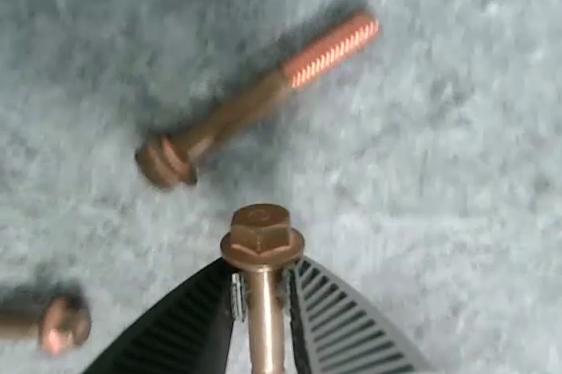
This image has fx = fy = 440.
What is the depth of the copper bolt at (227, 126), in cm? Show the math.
Actual span ~ 7.0 cm
Endpoints: (145, 176), (369, 42)
Span in pixels = sqrt((369 - 145)**2 + (176 - 42)**2) = 261 px
Distance from the camera = focal length * actual span / span in pixels = 440 * 7.0 / 261 = 11.8 cm
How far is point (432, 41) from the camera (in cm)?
12.3
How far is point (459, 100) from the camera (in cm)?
12.9
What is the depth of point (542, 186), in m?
0.14
